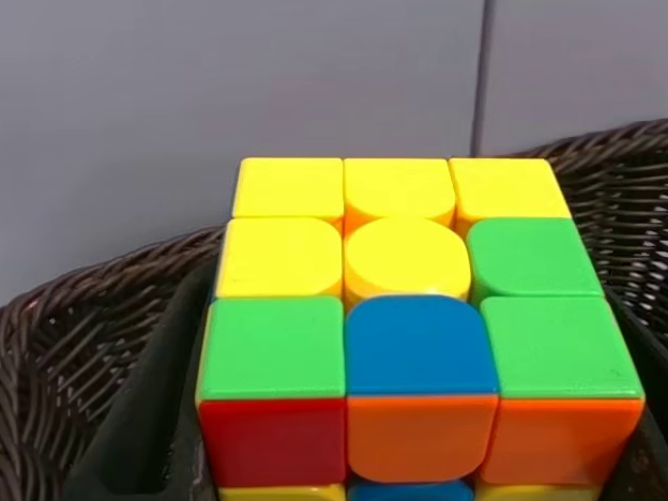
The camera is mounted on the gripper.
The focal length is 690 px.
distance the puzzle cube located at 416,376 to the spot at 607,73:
21.4 cm
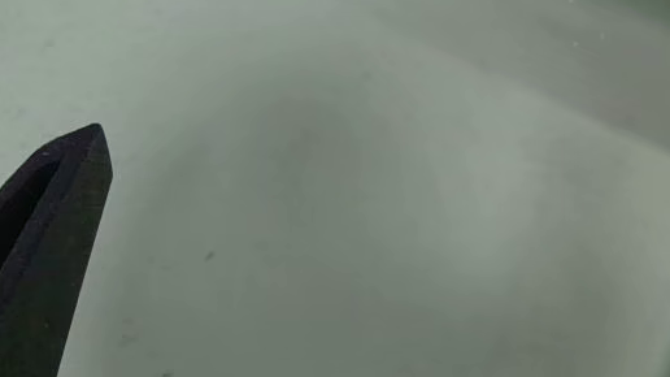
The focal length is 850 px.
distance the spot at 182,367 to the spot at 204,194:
4.4 cm
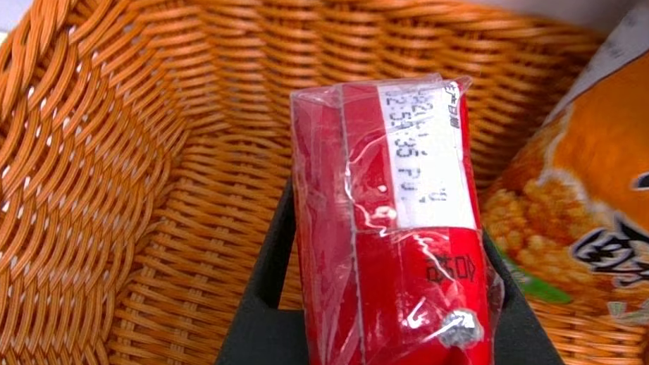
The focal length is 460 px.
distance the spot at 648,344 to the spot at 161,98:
23.6 cm
